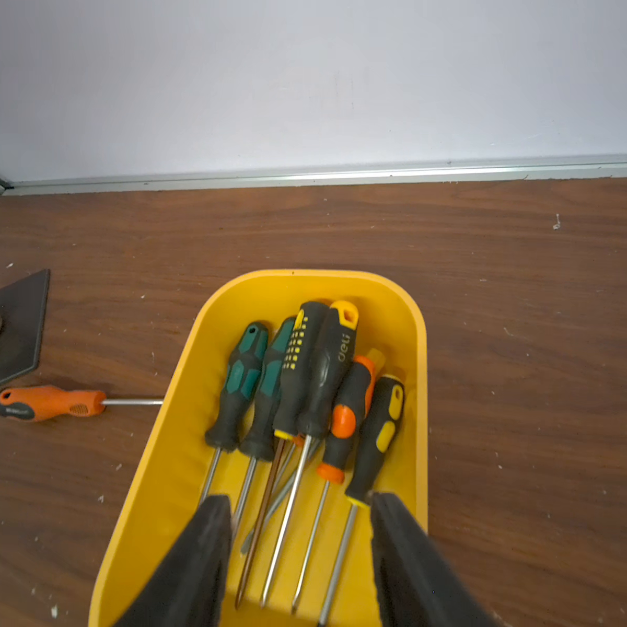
Give the horizontal offset in the image from the fingertips to the yellow storage box at column 267, row 294. [inches]

0.8 in left

Give the horizontal offset in the image from the fingertips to the black-and-yellow screwdriver at column 379, row 429. [inches]

2.2 in right

Give the horizontal offset in the image from the fingertips to the orange-handled screwdriver at column 37, row 403. [inches]

9.1 in left

